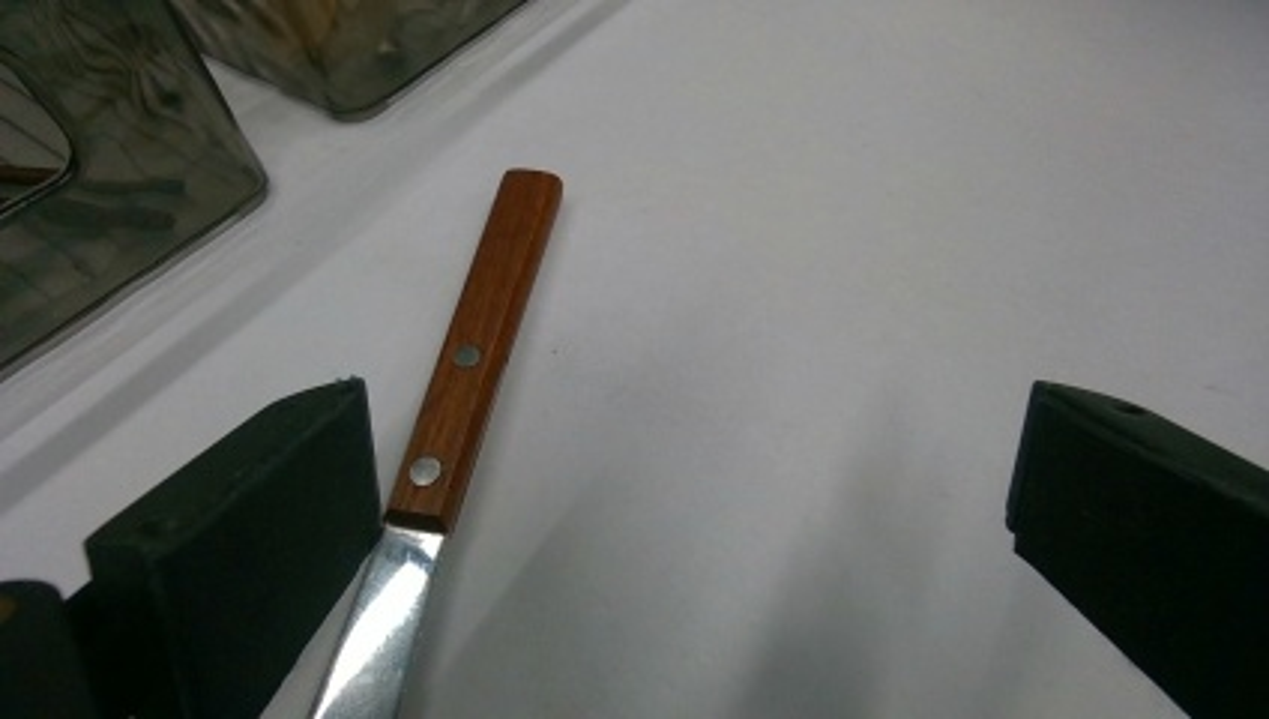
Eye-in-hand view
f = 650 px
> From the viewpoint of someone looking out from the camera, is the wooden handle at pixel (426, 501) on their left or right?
Left.
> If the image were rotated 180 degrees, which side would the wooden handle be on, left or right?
Right.
